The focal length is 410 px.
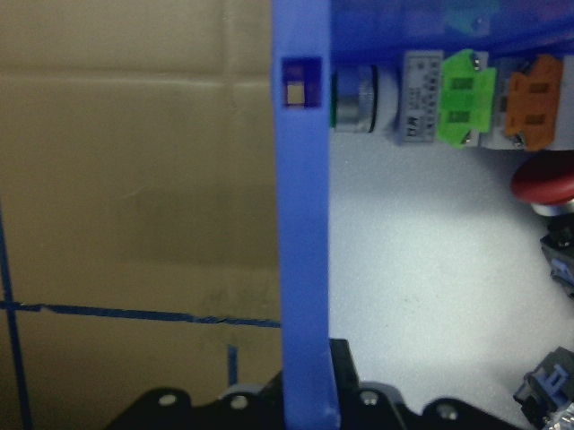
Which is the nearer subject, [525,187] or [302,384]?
[302,384]

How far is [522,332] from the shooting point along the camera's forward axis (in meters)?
0.404

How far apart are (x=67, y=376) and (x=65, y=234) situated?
163 millimetres

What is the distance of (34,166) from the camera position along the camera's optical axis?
1.318 feet

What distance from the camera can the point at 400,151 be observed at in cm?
37.4

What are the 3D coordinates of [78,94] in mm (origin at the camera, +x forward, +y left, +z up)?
(383, 197, 111)

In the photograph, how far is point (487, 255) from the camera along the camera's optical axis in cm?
38.9

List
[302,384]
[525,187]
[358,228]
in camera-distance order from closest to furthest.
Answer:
[302,384], [525,187], [358,228]

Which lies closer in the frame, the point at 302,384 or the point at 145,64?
the point at 302,384

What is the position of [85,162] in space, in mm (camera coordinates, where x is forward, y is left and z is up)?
(397, 197, 50)

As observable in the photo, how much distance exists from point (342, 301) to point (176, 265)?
0.554ft

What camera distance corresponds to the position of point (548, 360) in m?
0.403

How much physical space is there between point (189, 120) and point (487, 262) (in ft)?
1.010

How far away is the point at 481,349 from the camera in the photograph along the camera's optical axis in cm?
41.0

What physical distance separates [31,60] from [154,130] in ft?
0.421

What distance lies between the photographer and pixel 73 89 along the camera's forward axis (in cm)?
38.3

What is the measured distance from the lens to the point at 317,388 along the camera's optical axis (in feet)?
0.326

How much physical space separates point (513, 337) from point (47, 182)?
480 millimetres

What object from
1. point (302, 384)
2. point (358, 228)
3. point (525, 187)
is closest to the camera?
point (302, 384)

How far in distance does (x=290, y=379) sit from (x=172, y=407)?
3.4 centimetres

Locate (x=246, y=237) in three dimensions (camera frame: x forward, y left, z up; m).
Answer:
(0.403, 0.043, -0.023)

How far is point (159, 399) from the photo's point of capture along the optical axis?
4.35 inches
